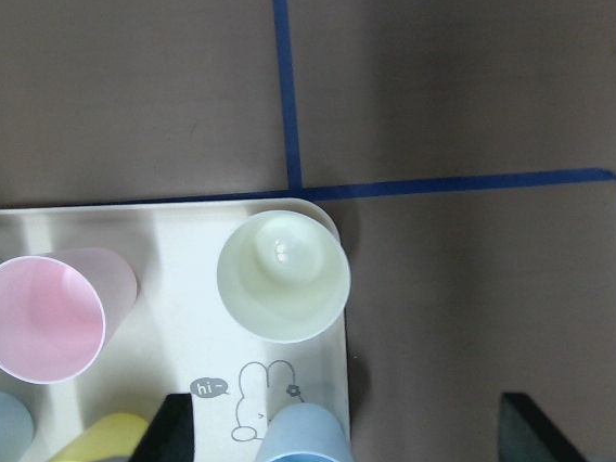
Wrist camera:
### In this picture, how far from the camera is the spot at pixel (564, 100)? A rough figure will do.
351 mm

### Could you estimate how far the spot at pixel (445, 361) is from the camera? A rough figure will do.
378 mm

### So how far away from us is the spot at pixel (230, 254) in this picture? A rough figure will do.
346 mm

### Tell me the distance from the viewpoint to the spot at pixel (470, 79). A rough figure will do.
350 mm

